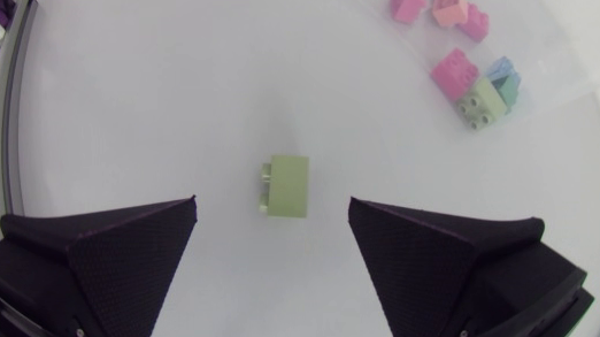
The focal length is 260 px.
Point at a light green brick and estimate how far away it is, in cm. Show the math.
Pixel: (286, 184)
Endpoints: (282, 216), (285, 155)
Span in pixels = √((285 - 282)² + (216 - 155)²) = 61 px
True span ≈ 3.0 cm
Distance = focal length × true span / span in pixels = 260 × 3.0 / 61 = 12.8 cm
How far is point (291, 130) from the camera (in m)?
0.169
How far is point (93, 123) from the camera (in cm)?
16.8
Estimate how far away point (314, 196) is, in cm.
15.6
